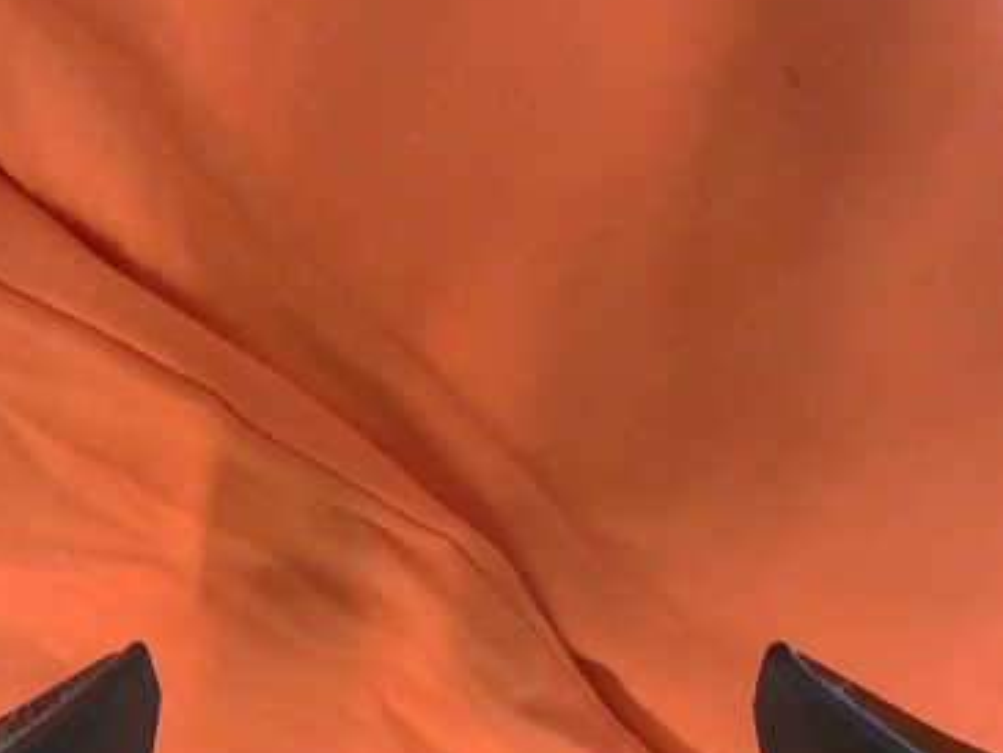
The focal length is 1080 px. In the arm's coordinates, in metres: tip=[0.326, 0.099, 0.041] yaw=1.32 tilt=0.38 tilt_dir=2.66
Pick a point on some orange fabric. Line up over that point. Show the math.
Orange fabric: at (454, 306)
Going straight down, the gripper lands at: (435, 571)
Error right in the image ≈ 0.004 m
Error up in the image ≈ 0.044 m
Image right, in the arm's axes = (cos(yaw), sin(yaw)) = (cos(1.32), sin(1.32)) = (0.248, 0.969)
Image up, in the arm's axes = (-sin(yaw), cos(yaw)) = (-0.969, 0.248)
Move = error right × image right + error up × image up = 0.004 × (0.248, 0.969) + 0.044 × (-0.969, 0.248) = (-0.042, 0.015) m
Target = tip + move = (0.326, 0.099) + (-0.042, 0.015) = (0.284, 0.114) m
Distance to move = √((-0.042)² + 0.015²) = 0.045 m
Lined up before moving (within 0.02 m)? 0.045 ≥ 0.02, so no
